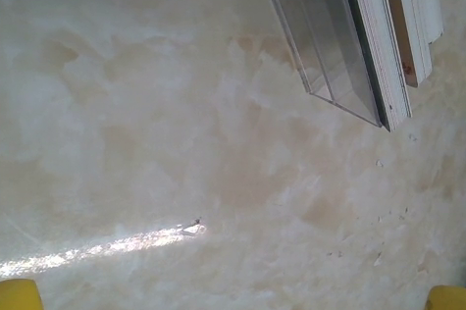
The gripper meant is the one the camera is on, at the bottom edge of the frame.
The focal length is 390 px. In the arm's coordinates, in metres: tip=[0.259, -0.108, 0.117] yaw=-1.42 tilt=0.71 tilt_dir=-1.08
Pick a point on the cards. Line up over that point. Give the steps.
Cards: at (368, 30)
Spot straight below the gripper: (84, 193)
Offset right in the image: about 0.093 m
Offset up in the image: about 0.070 m
Image right, in the arm's axes = (cos(yaw), sin(yaw)) = (cos(-1.42), sin(-1.42)) = (0.150, -0.989)
Image up, in the arm's axes = (-sin(yaw), cos(yaw)) = (0.989, 0.150)
Move = offset right * image right + offset up * image up = 0.093 * (0.150, -0.989) + 0.070 * (0.989, 0.150) = (0.083, -0.081) m
Target = tip + move = (0.259, -0.108) + (0.083, -0.081) = (0.342, -0.189) m
Length of the move = sqrt(0.083^2 + (-0.081)^2) = 0.116 m
Lined up already (within 0.02 m)? 0.116 >= 0.02, so no
